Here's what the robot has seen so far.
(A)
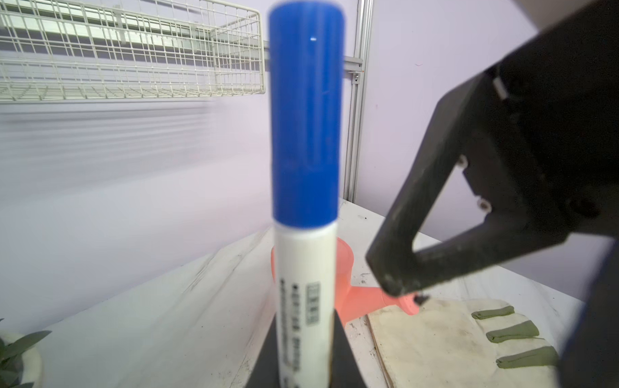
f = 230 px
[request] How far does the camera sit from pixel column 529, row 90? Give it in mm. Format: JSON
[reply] {"value_mm": 77}
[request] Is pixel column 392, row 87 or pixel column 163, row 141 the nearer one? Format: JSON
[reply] {"value": "pixel column 163, row 141"}
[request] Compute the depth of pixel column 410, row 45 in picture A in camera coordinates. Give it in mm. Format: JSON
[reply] {"value_mm": 565}
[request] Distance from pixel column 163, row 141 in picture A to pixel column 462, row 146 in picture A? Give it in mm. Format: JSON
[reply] {"value_mm": 428}
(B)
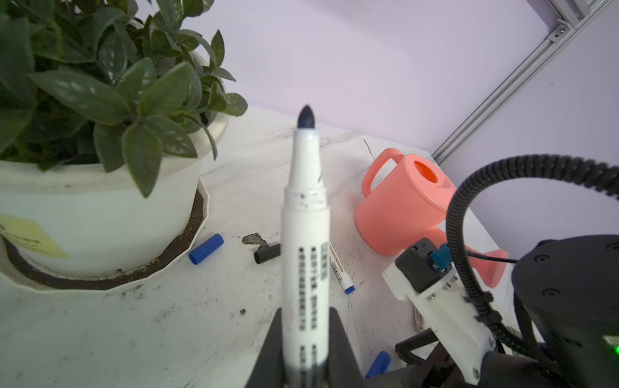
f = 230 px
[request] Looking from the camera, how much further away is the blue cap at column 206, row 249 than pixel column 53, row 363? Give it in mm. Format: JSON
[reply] {"value_mm": 77}
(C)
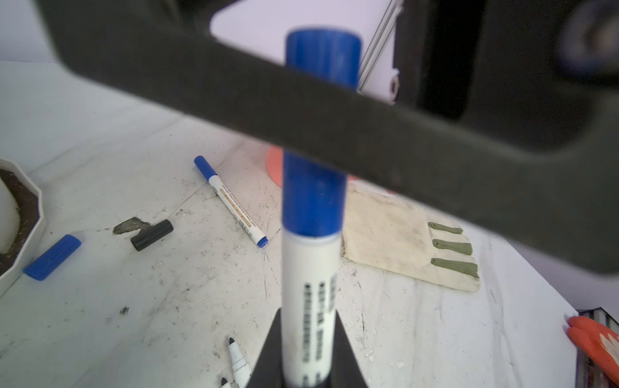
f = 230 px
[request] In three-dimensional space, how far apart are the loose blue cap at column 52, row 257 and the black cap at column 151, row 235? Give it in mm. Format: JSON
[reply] {"value_mm": 67}
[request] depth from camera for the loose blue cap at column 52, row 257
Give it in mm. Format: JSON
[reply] {"value_mm": 183}
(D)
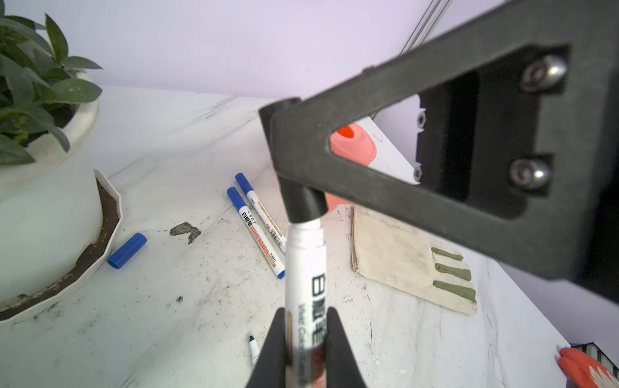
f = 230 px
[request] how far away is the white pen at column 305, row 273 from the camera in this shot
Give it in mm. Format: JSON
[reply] {"value_mm": 72}
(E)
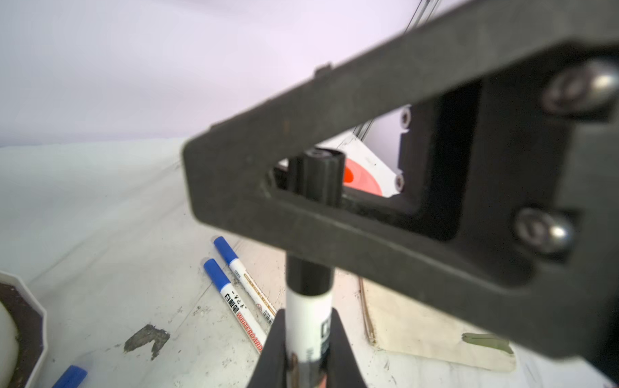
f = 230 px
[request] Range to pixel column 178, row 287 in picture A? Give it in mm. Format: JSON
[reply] {"value_mm": 406}
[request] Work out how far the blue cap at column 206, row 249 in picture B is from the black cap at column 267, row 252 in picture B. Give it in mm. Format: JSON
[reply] {"value_mm": 65}
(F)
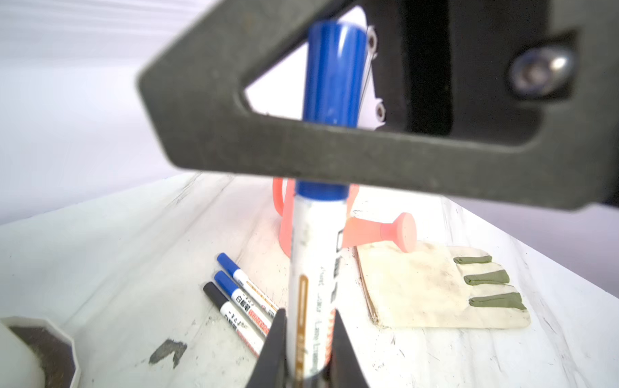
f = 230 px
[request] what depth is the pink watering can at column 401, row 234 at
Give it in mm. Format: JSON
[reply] {"value_mm": 248}
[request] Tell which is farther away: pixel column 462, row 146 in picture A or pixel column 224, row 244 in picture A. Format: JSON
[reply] {"value": "pixel column 224, row 244 in picture A"}
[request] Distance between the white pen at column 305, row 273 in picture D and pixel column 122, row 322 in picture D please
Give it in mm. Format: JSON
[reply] {"value_mm": 227}
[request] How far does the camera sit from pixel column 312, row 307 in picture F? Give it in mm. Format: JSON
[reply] {"value_mm": 57}
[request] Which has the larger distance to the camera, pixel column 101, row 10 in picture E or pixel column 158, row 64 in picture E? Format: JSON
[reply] {"value": "pixel column 158, row 64 in picture E"}
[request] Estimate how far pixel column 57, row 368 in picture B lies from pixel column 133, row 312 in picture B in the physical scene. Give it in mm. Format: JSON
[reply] {"value_mm": 47}
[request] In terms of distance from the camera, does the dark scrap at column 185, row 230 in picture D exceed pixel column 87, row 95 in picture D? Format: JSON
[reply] {"value": true}
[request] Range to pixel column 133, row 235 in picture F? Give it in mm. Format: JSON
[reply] {"value_mm": 322}
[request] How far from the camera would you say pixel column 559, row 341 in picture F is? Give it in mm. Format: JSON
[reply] {"value_mm": 318}
